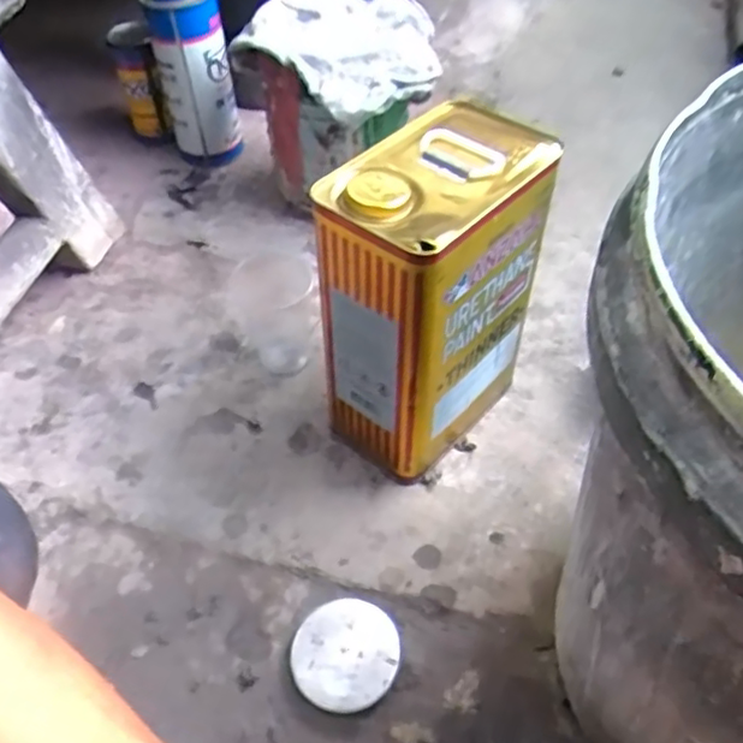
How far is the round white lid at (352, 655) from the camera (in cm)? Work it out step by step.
Edges: (344, 597), (344, 714)
Actual size ≈ 8.5 cm
Size in the image = 714 − 597 = 117 px
Focal length ≈ 720 px
Distance from the camera = focal length × actual size / size in the image = 720 × 8.5 / 117 = 52.3 cm
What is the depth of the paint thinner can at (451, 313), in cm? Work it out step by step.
Edges: (469, 102), (388, 474)
Actual size ≈ 30.7 cm
Size in the image = √((469 − 388)² + (474 − 102)²) = 381 px
Distance from the camera = focal length × actual size / size in the image = 720 × 30.7 / 381 = 58.0 cm
